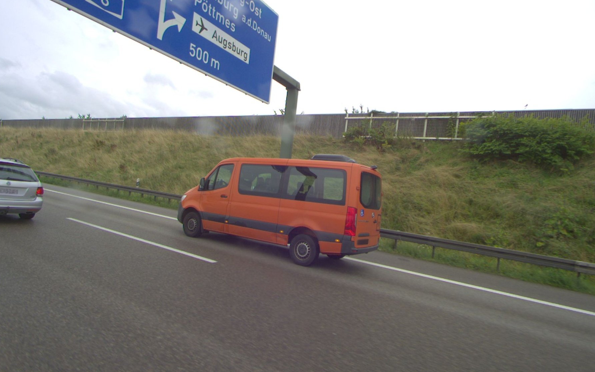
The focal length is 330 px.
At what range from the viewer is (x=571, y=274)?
357 inches

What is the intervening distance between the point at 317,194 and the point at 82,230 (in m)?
5.93

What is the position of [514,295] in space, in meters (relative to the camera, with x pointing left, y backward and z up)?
(-4.78, -7.12, -2.31)

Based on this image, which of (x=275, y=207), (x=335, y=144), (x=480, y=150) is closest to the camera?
(x=275, y=207)

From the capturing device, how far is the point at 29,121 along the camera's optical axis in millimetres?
59523

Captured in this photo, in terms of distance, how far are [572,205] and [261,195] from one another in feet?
40.4

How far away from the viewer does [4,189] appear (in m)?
6.58

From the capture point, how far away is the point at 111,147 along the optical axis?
36478mm

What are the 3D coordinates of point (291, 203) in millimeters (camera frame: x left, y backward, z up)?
(147, -7533, -392)

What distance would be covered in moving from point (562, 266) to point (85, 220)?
46.1 feet

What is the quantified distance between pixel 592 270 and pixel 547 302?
375cm

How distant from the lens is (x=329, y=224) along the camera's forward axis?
23.0 ft

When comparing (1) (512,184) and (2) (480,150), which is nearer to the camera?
(1) (512,184)

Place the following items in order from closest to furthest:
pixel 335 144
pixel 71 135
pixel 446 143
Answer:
1. pixel 446 143
2. pixel 335 144
3. pixel 71 135

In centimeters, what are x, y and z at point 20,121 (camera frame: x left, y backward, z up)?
(5118, -6138, 1146)

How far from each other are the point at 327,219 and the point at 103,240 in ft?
16.3

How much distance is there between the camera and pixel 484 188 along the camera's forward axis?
16.4m

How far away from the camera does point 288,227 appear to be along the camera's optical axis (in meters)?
7.49

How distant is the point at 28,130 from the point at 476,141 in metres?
66.3

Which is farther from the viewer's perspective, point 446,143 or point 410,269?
point 446,143

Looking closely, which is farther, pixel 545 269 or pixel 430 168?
pixel 430 168

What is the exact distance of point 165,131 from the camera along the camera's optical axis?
39.2 meters

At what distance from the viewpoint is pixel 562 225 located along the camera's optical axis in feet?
42.3
